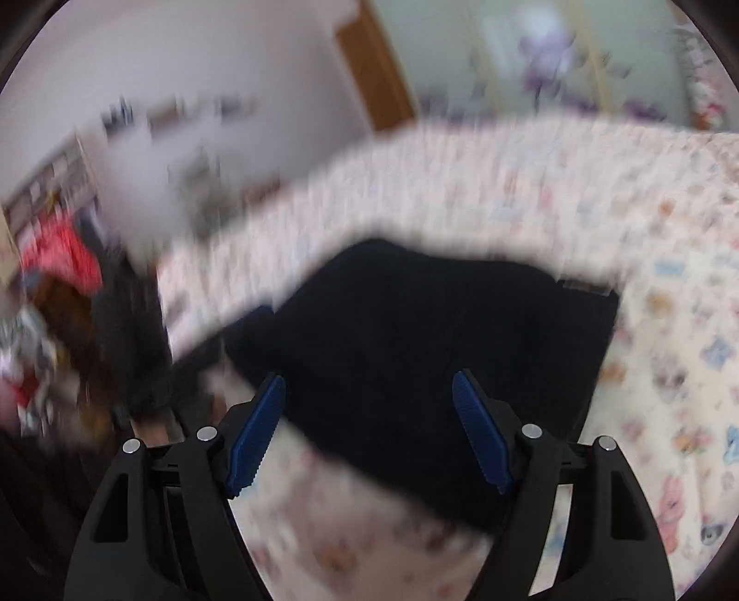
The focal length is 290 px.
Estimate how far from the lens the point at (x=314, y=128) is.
264.2 centimetres
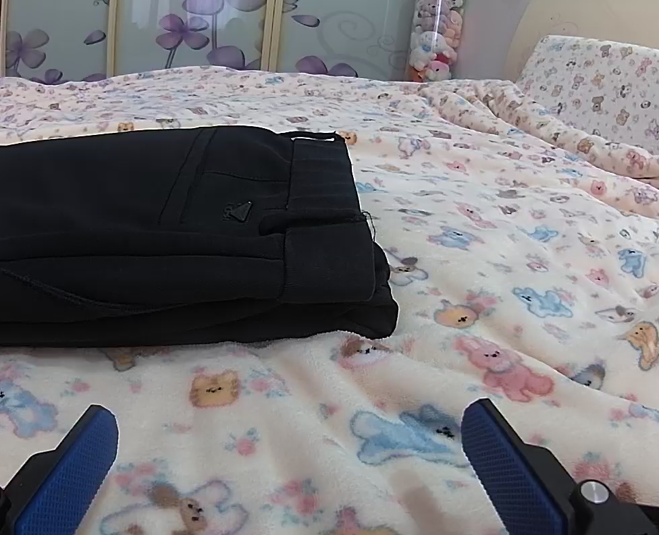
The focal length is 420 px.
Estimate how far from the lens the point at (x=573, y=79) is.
83.1 centimetres
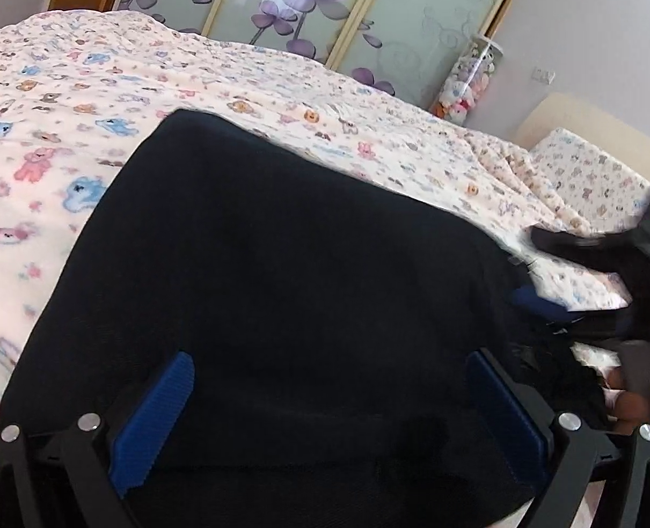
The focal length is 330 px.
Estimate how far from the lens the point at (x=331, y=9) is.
160.4 centimetres
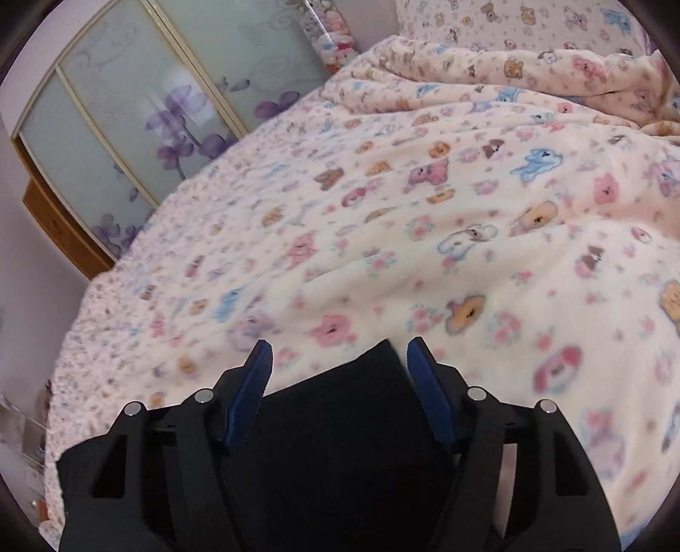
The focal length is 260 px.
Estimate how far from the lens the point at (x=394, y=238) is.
18.7 centimetres
